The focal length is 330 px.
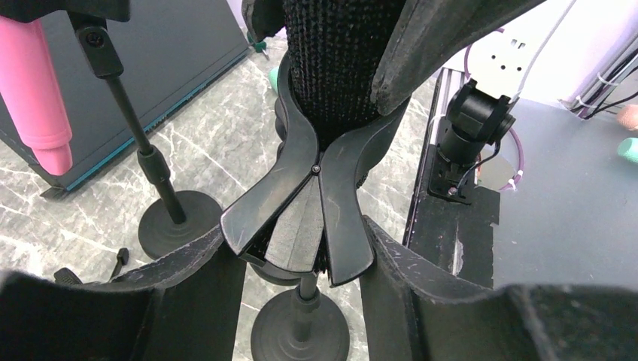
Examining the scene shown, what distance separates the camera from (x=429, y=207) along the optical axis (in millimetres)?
492

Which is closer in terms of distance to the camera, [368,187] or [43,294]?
[43,294]

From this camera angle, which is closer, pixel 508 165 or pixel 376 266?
pixel 376 266

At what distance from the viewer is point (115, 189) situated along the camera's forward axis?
0.47m

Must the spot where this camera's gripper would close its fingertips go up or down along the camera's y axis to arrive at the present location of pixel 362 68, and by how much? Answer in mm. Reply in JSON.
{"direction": "up", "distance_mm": 49}

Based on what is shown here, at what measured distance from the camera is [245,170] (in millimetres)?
513

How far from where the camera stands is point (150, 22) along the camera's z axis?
0.52 metres

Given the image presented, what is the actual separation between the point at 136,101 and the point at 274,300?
0.38m

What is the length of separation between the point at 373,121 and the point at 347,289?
0.193 feet

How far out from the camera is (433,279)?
7.4cm

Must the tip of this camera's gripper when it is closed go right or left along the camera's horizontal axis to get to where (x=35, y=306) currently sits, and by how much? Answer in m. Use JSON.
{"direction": "left", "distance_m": 0.023}

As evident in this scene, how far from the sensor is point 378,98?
0.08 meters

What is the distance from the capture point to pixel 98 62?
238 millimetres

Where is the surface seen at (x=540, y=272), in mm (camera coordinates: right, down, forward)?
(304, 123, 440)

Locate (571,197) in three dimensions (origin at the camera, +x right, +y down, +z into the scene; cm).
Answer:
(41.7, 2.5, 53.0)

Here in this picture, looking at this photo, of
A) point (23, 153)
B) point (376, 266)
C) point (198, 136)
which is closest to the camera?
point (376, 266)

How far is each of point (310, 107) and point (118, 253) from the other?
1.267ft

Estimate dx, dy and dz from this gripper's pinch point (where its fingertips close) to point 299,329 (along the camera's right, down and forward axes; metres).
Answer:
(-0.014, 0.138, 0.192)

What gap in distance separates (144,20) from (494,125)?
0.55 meters

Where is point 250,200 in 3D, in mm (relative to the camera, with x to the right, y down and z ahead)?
(-22, 6, 105)

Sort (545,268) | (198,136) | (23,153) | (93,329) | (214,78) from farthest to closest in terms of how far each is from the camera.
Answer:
(214,78)
(198,136)
(545,268)
(23,153)
(93,329)

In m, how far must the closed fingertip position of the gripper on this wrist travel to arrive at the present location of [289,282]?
0.27

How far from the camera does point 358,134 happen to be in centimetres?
11.0

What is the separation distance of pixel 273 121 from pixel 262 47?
0.782 feet

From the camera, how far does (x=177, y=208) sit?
1.325 ft

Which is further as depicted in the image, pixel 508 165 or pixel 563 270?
pixel 508 165

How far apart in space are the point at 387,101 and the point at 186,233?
0.40 metres
